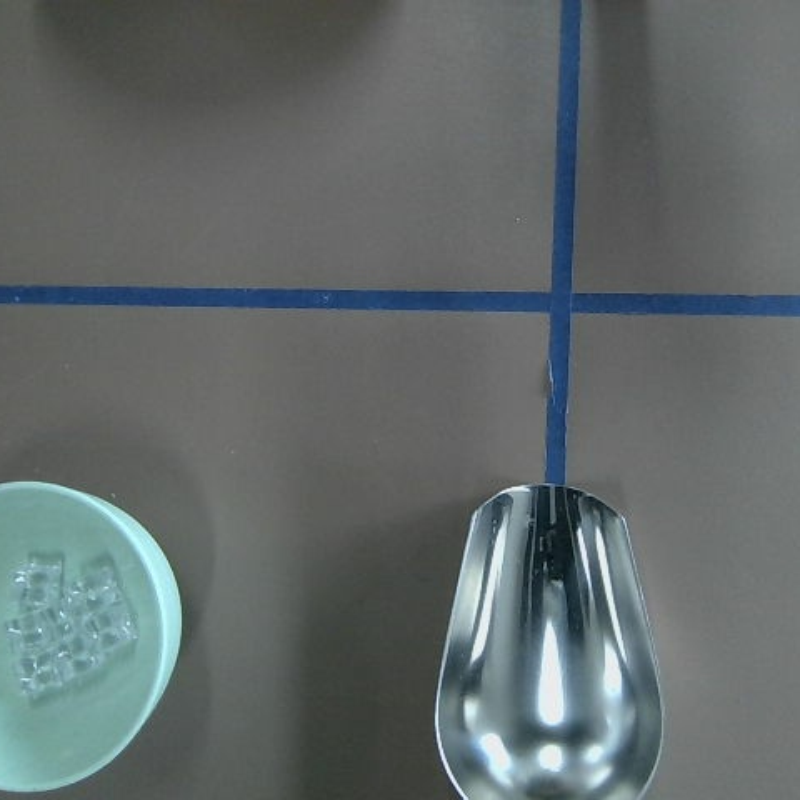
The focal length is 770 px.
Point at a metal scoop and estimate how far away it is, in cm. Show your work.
Location: (547, 712)
Edges: (447, 642), (652, 642)
Apparent span = 652 − 447 = 205 px
Real span ≈ 9.3 cm
Depth = focal length × real span / apparent span = 770 × 9.3 / 205 = 34.9 cm
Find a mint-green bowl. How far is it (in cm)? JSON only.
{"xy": [10, 742], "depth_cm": 36.8}
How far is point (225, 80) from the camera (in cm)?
40.6
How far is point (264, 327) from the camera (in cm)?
39.6
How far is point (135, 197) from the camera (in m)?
0.407
